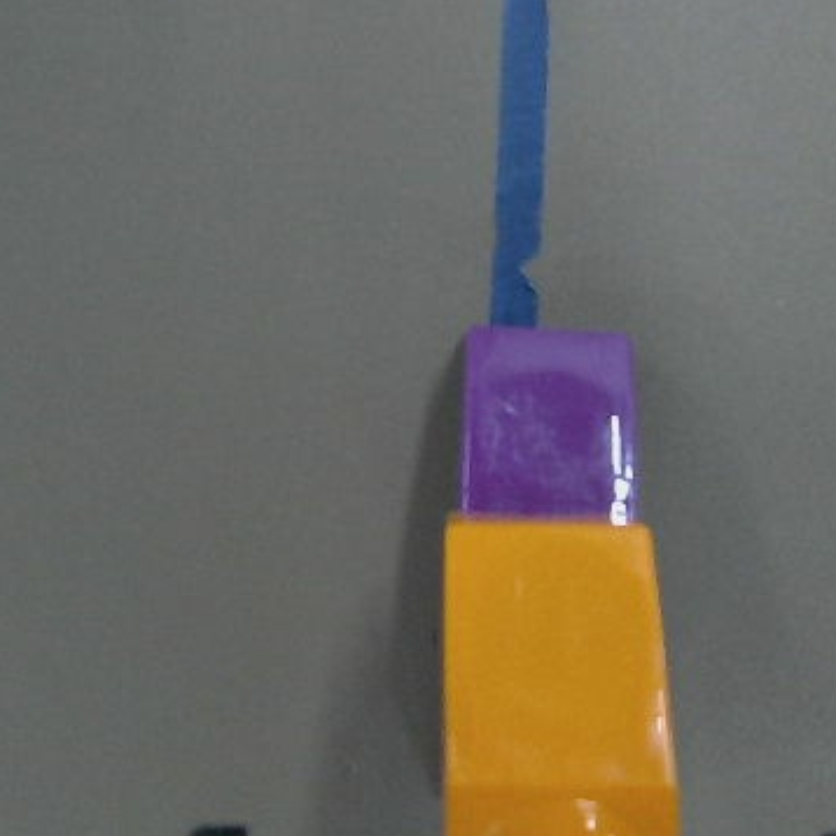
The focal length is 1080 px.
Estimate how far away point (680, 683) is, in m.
0.21
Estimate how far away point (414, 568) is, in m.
0.22
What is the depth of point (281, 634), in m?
0.22
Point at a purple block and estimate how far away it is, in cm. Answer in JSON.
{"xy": [549, 395], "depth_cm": 19.5}
